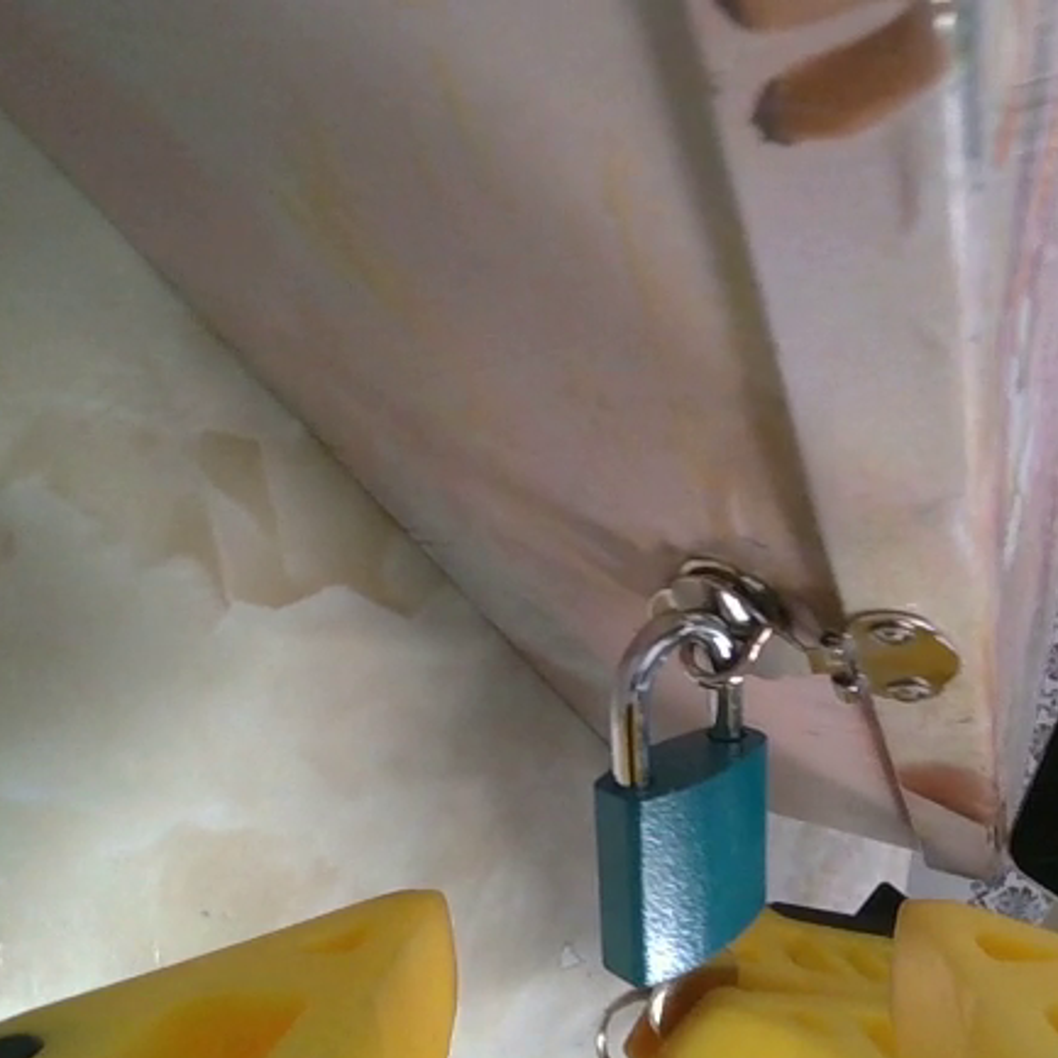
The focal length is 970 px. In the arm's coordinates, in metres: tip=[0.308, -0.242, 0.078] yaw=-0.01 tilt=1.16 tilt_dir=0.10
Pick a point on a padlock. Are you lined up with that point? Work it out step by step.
Padlock: at (682, 844)
Spot straight below the gripper: (198, 795)
Error right in the picture: about 0.016 m
Error up in the picture: about -0.001 m
Picture right, in the arm's axes = (cos(yaw), sin(yaw)) = (cos(-0.01), sin(-0.01)) = (1.000, -0.010)
Picture up, in the arm's axes = (-sin(yaw), cos(yaw)) = (0.010, 1.000)
Move = error right * picture right + error up * picture up = 0.016 * (1.000, -0.010) + (-0.001) * (0.010, 1.000) = (0.016, -0.001) m
New position = tip + move = (0.308, -0.242) + (0.016, -0.001) = (0.324, -0.243) m
Length of the move = sqrt(0.016^2 + (-0.001)^2) = 0.016 m
Lined up (within 0.02 m)? 0.016 < 0.02, so yes
